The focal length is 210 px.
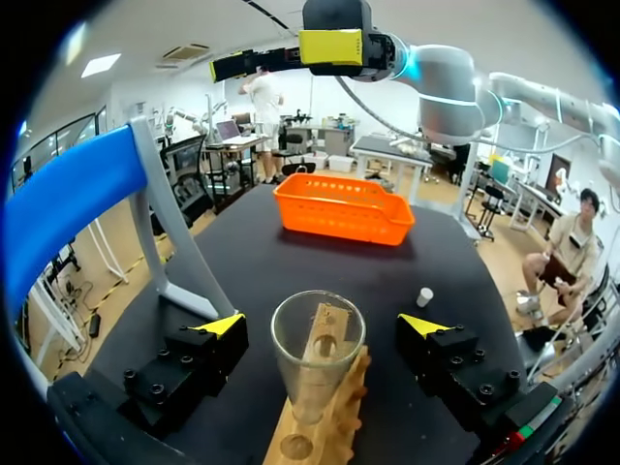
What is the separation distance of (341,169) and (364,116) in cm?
206.9

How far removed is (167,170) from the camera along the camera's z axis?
83.3 cm

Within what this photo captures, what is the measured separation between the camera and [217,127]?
166.0 centimetres

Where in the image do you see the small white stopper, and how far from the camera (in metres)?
(425,295), 0.280 metres

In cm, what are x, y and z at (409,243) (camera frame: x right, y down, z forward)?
(20.3, 0.3, 43.8)

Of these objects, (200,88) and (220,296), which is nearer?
(220,296)

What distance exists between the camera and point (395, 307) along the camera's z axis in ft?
0.963

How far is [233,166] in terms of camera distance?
2.557 meters

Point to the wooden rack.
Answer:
(321,434)

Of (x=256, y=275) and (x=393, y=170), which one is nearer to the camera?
(x=256, y=275)

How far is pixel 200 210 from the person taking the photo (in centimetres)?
115.8

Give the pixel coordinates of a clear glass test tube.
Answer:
[315,360]

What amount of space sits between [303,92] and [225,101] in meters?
2.493

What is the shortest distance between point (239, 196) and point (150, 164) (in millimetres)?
2473

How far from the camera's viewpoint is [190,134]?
2.238 metres

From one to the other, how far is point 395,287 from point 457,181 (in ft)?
15.550

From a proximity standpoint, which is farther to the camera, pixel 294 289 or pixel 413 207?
pixel 413 207

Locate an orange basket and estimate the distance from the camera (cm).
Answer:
[338, 208], 38.9 cm

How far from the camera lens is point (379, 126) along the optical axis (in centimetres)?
428.3

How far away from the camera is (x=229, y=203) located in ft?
7.292

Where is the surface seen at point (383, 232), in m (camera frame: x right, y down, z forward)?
(0.129, -0.019, 0.405)
